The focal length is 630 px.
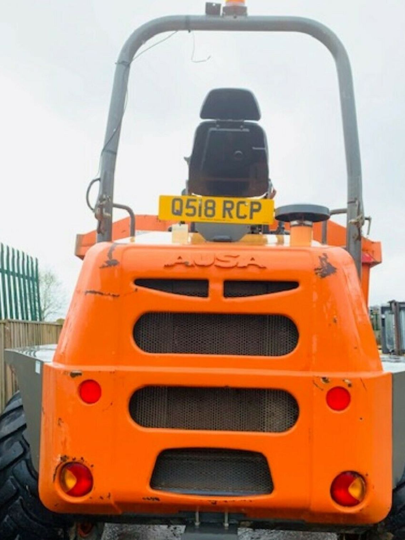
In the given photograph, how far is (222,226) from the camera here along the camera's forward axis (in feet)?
10.8

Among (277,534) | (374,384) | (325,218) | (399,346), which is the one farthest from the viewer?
(399,346)

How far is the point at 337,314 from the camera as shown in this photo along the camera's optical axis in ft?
7.97

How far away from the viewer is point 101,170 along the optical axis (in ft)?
10.6

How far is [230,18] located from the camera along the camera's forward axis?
3423mm

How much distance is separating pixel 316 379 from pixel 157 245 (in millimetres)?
854

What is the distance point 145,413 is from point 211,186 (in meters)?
1.40

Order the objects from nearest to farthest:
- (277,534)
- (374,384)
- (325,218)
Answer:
(374,384)
(325,218)
(277,534)

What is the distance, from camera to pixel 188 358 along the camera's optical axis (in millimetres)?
2482

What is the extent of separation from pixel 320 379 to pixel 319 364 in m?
0.06

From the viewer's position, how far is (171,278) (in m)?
2.54

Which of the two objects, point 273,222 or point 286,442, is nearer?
point 286,442

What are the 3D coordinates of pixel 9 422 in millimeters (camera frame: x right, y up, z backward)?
(-964, -760, -3132)

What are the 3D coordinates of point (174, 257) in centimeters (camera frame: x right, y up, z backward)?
(-12, 5, -256)

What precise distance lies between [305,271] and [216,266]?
1.17 feet

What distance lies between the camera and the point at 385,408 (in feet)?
7.82

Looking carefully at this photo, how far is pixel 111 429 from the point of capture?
2404 millimetres

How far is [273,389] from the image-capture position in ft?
7.97

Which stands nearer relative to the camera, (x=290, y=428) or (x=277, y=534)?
(x=290, y=428)

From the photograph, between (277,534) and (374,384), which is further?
(277,534)

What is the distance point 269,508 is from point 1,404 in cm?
381

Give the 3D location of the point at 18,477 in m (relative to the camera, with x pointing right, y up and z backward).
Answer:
(-0.85, -0.97, -2.90)

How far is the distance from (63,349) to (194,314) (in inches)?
21.2
